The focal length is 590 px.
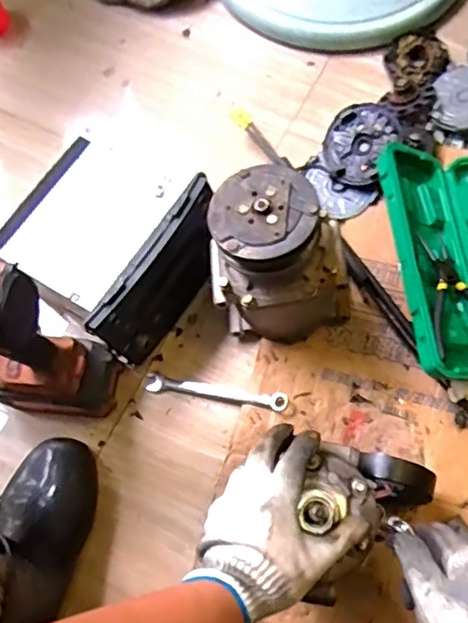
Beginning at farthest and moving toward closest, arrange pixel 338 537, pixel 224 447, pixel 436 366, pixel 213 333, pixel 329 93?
1. pixel 329 93
2. pixel 213 333
3. pixel 224 447
4. pixel 436 366
5. pixel 338 537

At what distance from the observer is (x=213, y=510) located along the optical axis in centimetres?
49.7

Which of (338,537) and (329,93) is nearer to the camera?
(338,537)

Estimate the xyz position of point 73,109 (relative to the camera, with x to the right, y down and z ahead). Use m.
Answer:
(-0.226, -0.287, 0.917)

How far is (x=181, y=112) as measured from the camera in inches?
35.62

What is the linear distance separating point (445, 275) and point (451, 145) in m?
0.229

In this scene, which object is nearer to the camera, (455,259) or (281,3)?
(455,259)

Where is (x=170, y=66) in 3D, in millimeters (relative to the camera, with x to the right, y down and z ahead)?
(-89, -357, 930)

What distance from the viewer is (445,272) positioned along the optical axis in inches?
26.27

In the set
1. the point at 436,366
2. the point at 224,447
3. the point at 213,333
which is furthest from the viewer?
the point at 213,333

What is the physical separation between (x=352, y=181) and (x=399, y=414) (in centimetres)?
31.3

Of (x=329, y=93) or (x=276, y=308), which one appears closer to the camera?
(x=276, y=308)

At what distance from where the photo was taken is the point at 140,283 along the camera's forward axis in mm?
654

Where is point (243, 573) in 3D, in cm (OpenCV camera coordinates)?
(0.7, 20.1, 43.7)

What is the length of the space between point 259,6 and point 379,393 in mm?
618

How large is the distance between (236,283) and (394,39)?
1.674 ft

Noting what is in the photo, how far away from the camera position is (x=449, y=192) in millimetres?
741

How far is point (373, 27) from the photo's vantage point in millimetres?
901

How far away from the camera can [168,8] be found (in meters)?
0.959

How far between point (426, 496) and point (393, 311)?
23.0cm

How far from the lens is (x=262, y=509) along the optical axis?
460mm

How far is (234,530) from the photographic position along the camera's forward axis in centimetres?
46.5

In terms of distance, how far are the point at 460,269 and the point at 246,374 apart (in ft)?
0.931
